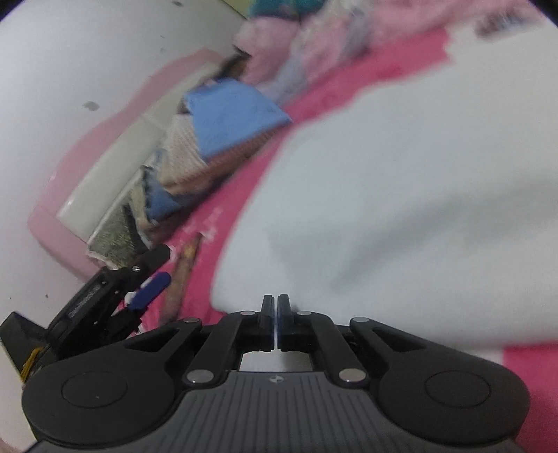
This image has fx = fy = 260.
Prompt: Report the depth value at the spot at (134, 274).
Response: 0.189m

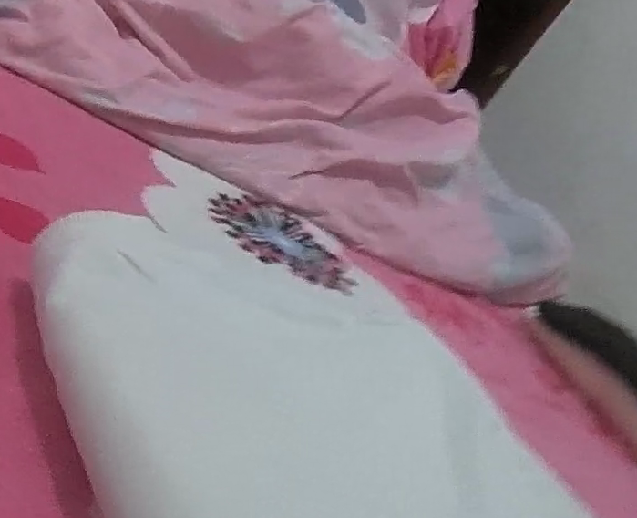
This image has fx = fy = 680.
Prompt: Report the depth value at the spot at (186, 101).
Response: 0.573m

